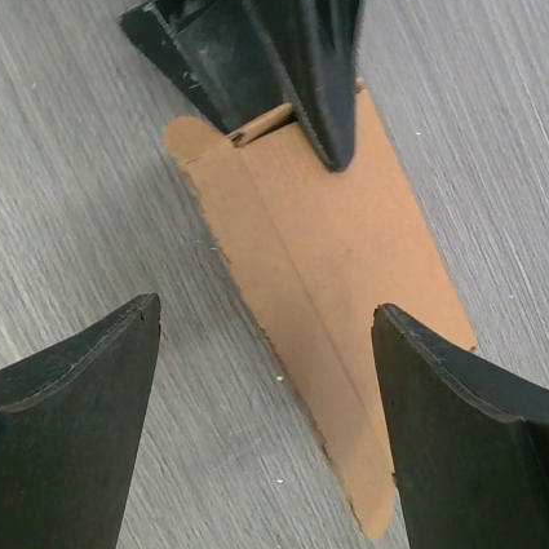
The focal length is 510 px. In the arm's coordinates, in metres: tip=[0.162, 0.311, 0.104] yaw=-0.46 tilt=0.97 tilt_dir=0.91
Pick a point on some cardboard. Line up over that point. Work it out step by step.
Cardboard: pixel (321, 246)
Going straight down, the gripper lands at: (263, 309)
Gap right in the picture: about 0.021 m
Gap up in the picture: about 0.020 m
Picture right, in the arm's axes = (cos(yaw), sin(yaw)) = (cos(-0.46), sin(-0.46)) = (0.896, -0.444)
Picture up, in the arm's axes = (-sin(yaw), cos(yaw)) = (0.444, 0.896)
Move = gap right * picture right + gap up * picture up = 0.021 * (0.896, -0.444) + 0.020 * (0.444, 0.896) = (0.028, 0.009) m
Goal = tip + move = (0.162, 0.311) + (0.028, 0.009) = (0.190, 0.320) m
Length of the move = sqrt(0.028^2 + 0.009^2) = 0.029 m
Lined up before moving (within 0.02 m)? 0.029 >= 0.02, so no
